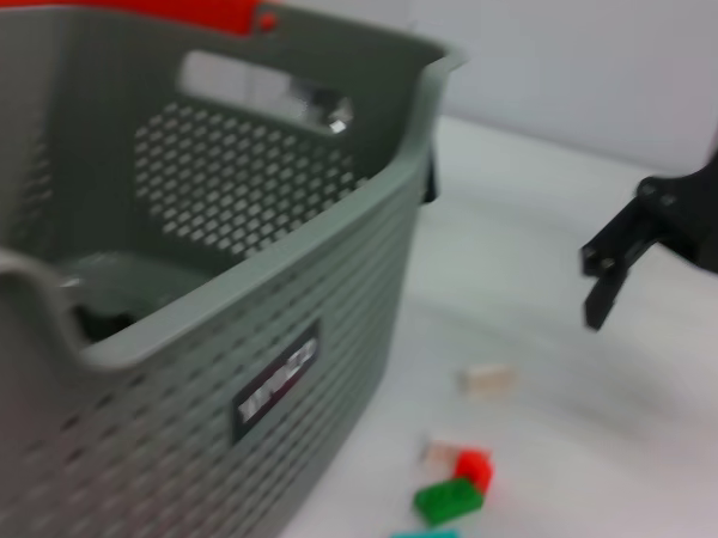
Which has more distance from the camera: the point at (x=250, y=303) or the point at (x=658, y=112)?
point at (x=658, y=112)
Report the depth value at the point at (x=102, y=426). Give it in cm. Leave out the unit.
17.5
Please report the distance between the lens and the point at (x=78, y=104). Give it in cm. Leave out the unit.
44.4
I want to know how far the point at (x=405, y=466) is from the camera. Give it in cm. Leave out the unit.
36.8
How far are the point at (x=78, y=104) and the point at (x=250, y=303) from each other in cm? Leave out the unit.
28.8
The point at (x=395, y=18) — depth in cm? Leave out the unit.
91.2
